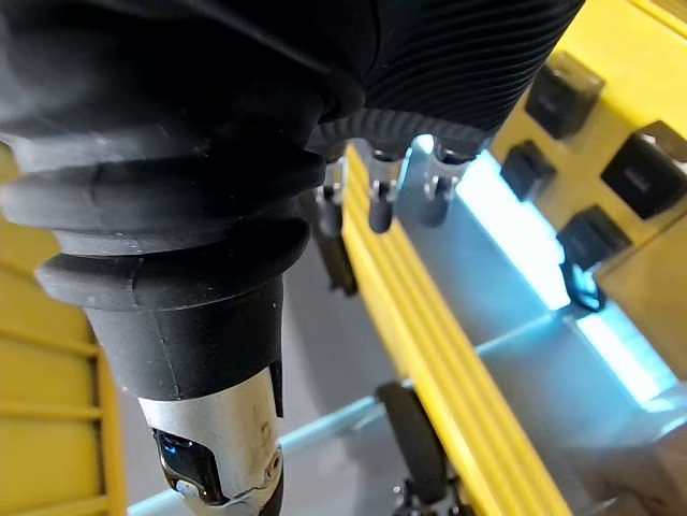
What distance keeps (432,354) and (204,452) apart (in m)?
0.32

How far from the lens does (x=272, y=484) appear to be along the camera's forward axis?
9.4cm

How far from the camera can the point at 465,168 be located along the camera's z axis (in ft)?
0.49

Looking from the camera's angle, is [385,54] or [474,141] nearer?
[385,54]

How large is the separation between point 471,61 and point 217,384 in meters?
0.10

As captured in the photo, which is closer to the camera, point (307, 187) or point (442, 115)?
point (307, 187)

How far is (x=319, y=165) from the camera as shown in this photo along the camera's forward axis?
0.226 ft

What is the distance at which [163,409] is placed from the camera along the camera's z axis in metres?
0.07

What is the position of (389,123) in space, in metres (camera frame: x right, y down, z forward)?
(0.016, -0.043, 0.095)

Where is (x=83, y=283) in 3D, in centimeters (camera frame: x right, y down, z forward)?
(-4.4, 0.2, 5.7)

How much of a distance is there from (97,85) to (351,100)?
44 mm

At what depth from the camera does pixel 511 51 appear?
75 mm

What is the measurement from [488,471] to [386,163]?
0.31 meters

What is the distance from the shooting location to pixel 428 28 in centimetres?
6.8

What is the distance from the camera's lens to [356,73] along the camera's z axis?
6.4 centimetres

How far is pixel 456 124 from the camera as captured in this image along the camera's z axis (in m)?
0.10

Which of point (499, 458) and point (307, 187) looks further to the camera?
point (499, 458)

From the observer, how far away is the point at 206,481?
0.08 m

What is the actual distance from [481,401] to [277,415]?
12.11 inches

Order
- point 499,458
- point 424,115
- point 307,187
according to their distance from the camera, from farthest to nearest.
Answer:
point 499,458 > point 424,115 > point 307,187

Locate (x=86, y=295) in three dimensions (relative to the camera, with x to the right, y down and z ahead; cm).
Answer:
(-4.4, 0.4, 5.7)

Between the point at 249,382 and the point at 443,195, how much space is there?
5.57 inches

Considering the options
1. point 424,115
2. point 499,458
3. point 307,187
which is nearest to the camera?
point 307,187
